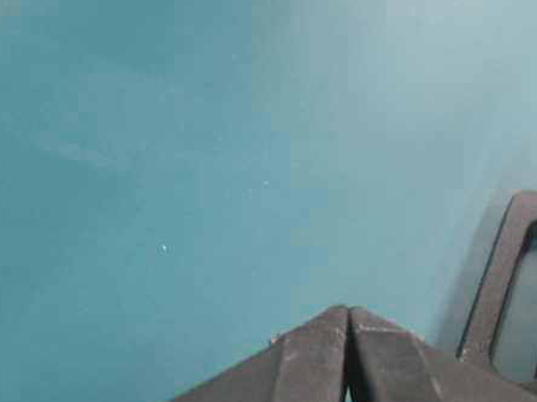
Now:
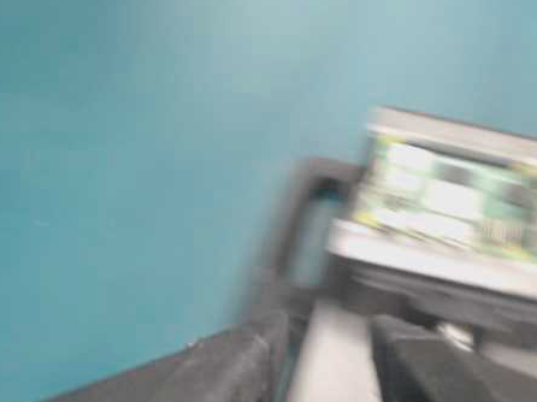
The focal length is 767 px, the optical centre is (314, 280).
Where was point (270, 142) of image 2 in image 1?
[472, 168]
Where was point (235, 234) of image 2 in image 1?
[426, 292]
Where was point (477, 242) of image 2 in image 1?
out of view
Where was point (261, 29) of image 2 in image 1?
[460, 19]
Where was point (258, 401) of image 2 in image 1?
on the gripper
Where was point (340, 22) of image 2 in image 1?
out of view
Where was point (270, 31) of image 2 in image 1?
[470, 23]
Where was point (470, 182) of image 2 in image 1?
out of view
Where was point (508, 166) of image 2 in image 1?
out of view
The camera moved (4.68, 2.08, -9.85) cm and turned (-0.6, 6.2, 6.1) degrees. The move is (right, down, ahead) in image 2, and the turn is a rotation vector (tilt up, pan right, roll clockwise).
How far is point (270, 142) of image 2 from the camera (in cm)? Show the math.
Match in image 1: (472, 168)
Lens distortion: small
With the camera's turn undone = (472, 168) rotated by (0.6, -6.2, -6.1) degrees = (374, 150)
Parallax in x = 374 - 270 = 104 px
Pixels from centre = 374 - 314 = 60 px
Depth = (focal length · move right - pixels from centre · move ahead) / parallax = (767 · 4.68 - 60 · (-9.85)) / 104 = (3589.56 - (-591)) / 104 = 4180.56 / 104 = 40.2 cm
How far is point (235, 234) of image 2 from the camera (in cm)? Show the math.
Match in image 1: (426, 292)
Lens distortion: small
With the camera's turn undone = (426, 292) rotated by (0.6, -6.2, -6.1) degrees = (343, 276)
Parallax in x = 343 - 235 = 108 px
Pixels from centre = 343 - 314 = 29 px
Depth = (focal length · move right - pixels from centre · move ahead) / parallax = (767 · 4.68 - 29 · (-9.85)) / 108 = (3589.56 - (-285.65)) / 108 = 3875.21 / 108 = 35.9 cm
